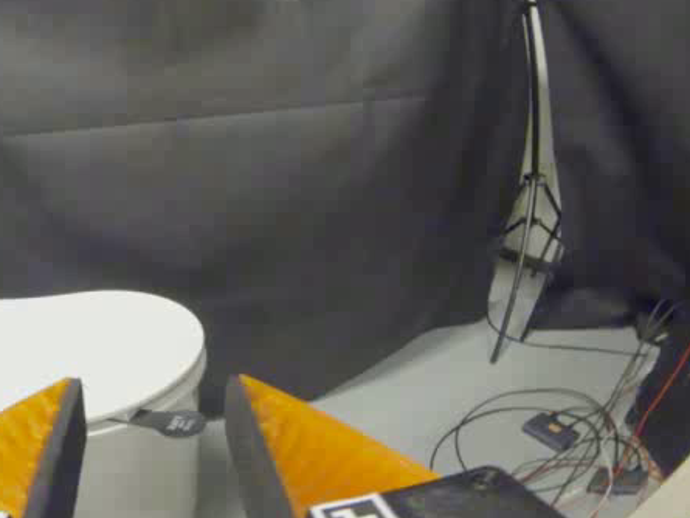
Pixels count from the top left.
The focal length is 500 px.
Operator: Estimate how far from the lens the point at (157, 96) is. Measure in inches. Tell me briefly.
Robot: 32.0 inches or so.
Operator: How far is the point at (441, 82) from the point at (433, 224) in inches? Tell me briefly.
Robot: 14.8 inches or so.
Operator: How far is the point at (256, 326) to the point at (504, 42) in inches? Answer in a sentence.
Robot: The distance is about 38.7 inches.
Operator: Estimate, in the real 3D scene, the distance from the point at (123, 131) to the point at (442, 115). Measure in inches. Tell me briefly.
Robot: 26.9 inches
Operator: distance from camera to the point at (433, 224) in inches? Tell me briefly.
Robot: Somewhere near 47.3 inches.
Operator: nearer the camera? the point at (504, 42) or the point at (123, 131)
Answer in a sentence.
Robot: The point at (123, 131) sits closer.
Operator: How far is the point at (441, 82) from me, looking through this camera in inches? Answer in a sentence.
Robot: I'd estimate 40.1 inches.
